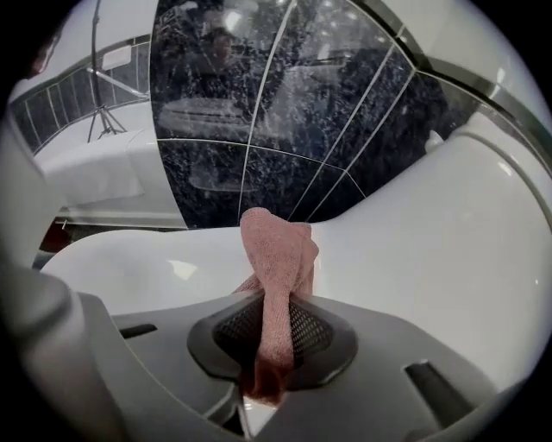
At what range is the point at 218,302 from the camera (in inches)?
2.96

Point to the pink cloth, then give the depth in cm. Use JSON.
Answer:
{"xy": [277, 251], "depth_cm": 11.1}

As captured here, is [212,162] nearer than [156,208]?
Yes

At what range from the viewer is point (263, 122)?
0.25 meters

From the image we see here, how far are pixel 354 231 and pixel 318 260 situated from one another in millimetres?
75

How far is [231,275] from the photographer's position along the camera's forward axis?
5.02 inches

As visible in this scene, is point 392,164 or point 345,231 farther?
point 392,164

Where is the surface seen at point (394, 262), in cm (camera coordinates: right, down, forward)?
(13.0, 4.3, 11.2)

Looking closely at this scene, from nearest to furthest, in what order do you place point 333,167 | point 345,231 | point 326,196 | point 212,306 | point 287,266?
1. point 212,306
2. point 287,266
3. point 345,231
4. point 333,167
5. point 326,196

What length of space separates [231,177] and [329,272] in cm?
35.1

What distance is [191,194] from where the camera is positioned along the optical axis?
380 millimetres

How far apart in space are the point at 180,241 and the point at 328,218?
499 millimetres

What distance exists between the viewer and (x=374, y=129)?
0.28 meters

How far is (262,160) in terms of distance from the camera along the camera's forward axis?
13.21 inches

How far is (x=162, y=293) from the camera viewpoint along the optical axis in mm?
94

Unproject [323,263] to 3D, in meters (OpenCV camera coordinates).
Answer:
(0.078, 0.066, 0.205)

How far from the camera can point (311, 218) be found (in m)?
0.62
